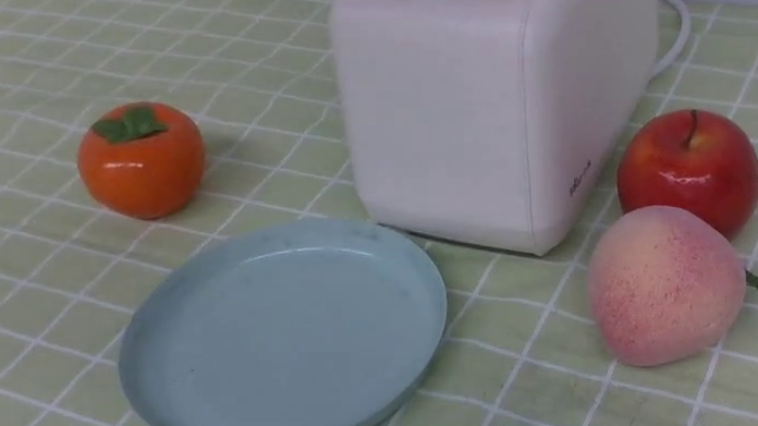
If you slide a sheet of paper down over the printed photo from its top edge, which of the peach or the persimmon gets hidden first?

the persimmon

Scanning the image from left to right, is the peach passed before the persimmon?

no

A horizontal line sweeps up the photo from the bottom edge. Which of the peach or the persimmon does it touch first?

the peach

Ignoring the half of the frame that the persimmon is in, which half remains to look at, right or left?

right

